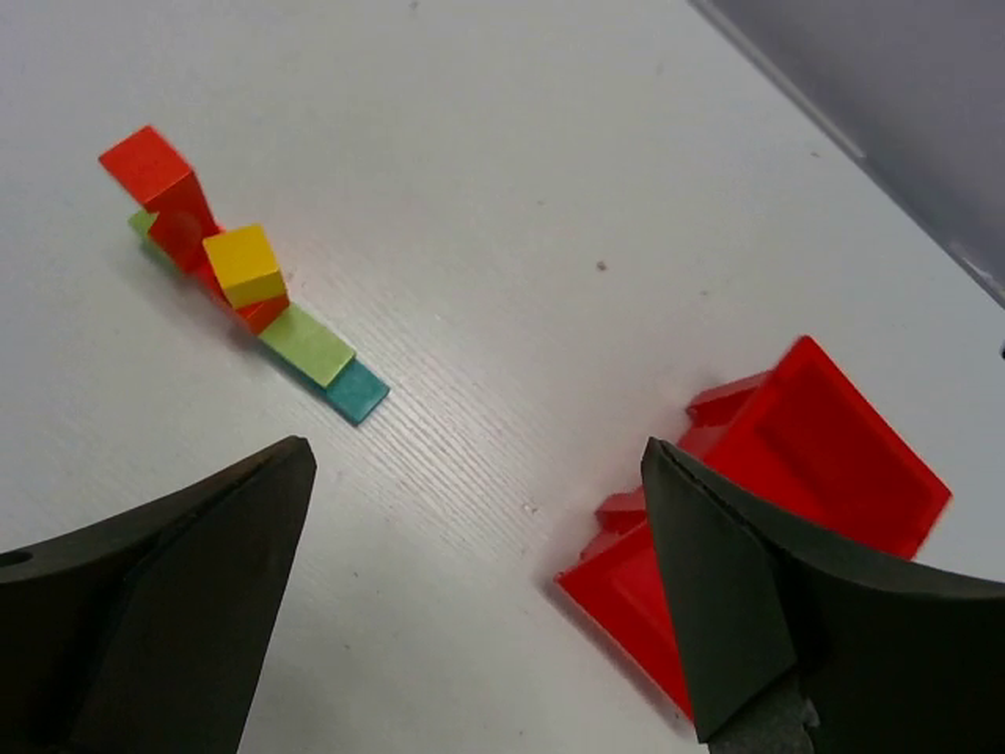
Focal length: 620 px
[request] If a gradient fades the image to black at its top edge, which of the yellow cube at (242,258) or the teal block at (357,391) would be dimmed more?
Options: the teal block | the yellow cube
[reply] the yellow cube
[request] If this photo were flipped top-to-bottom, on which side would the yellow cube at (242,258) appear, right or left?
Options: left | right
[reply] left
